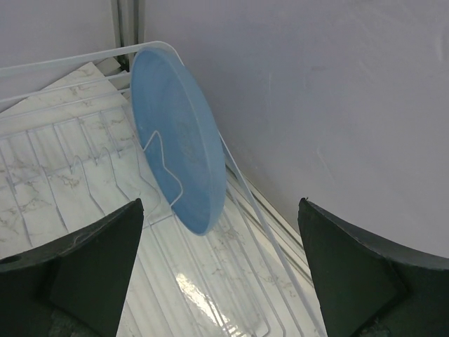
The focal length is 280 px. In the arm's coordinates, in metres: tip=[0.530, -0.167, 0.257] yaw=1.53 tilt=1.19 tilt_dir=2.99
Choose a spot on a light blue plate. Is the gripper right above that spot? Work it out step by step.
Light blue plate: at (170, 105)
Going straight down, the gripper lands at: (172, 237)
Gap right in the image ≈ -0.022 m
Gap up in the image ≈ 0.121 m
Image right, in the arm's axes = (cos(yaw), sin(yaw)) = (cos(1.53), sin(1.53)) = (0.041, 0.999)
Image up, in the arm's axes = (-sin(yaw), cos(yaw)) = (-0.999, 0.041)
Move = gap right × image right + gap up × image up = -0.022 × (0.041, 0.999) + 0.121 × (-0.999, 0.041) = (-0.122, -0.017) m
Target = tip + move = (0.530, -0.167) + (-0.122, -0.017) = (0.408, -0.184) m
Length of the move = √((-0.122)² + (-0.017)²) = 0.123 m
Lined up (within 0.02 m)? 0.123 ≥ 0.02, so no
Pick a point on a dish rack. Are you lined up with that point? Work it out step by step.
Dish rack: at (74, 164)
Going straight down, the gripper lands at: (172, 237)
Gap right in the image ≈ -0.133 m
Gap up in the image ≈ 0.090 m
Image right, in the arm's axes = (cos(yaw), sin(yaw)) = (cos(1.53), sin(1.53)) = (0.041, 0.999)
Image up, in the arm's axes = (-sin(yaw), cos(yaw)) = (-0.999, 0.041)
Move = gap right × image right + gap up × image up = -0.133 × (0.041, 0.999) + 0.090 × (-0.999, 0.041) = (-0.095, -0.129) m
Target = tip + move = (0.530, -0.167) + (-0.095, -0.129) = (0.435, -0.296) m
Length of the move = √((-0.095)² + (-0.129)²) = 0.160 m
Lined up (within 0.02 m)? 0.160 ≥ 0.02, so no
